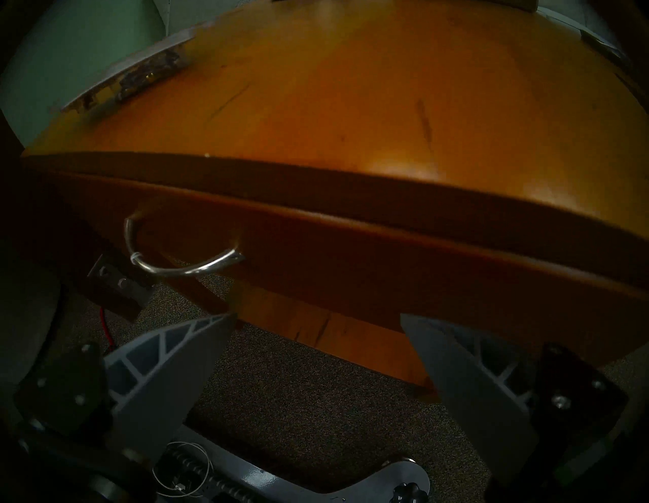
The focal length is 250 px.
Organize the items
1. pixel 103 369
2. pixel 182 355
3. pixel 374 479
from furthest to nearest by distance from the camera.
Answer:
pixel 374 479 > pixel 182 355 > pixel 103 369

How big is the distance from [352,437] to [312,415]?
102 millimetres

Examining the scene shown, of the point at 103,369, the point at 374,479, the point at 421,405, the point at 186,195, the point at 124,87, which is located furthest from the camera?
the point at 421,405

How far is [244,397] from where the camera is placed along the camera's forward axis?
0.580 meters

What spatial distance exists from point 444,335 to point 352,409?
56.5cm

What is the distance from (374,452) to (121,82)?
2.269ft

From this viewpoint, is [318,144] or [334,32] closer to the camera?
[318,144]

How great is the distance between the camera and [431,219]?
0.062 meters

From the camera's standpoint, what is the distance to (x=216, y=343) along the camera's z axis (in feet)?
0.301

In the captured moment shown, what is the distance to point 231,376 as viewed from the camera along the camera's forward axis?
0.612 meters

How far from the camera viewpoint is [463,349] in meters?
0.069

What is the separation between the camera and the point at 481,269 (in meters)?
0.068

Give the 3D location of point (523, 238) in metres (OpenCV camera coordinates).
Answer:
(0.050, -0.003, 0.055)

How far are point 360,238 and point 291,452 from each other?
2.058 ft

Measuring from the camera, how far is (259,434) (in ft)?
1.730

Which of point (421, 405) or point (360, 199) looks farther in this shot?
point (421, 405)

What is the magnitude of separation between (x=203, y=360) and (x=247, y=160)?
70 mm

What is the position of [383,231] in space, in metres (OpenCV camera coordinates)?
(0.019, -0.005, 0.072)

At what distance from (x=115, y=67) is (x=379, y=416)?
682 mm

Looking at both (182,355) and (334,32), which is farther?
(334,32)

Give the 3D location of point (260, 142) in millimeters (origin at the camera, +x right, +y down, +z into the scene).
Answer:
(-18, -32, 72)

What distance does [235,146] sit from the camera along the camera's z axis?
73 millimetres

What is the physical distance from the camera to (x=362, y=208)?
69mm
